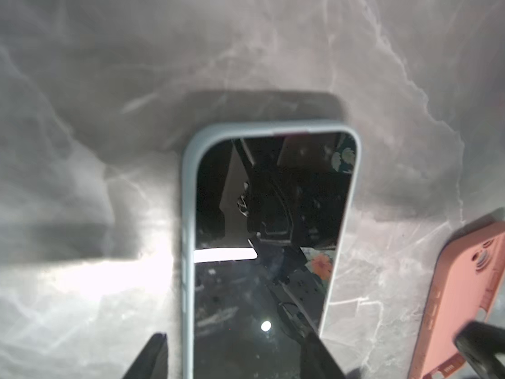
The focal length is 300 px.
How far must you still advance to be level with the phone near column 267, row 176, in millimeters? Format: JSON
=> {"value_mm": 39}
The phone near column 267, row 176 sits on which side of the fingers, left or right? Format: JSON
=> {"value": "right"}
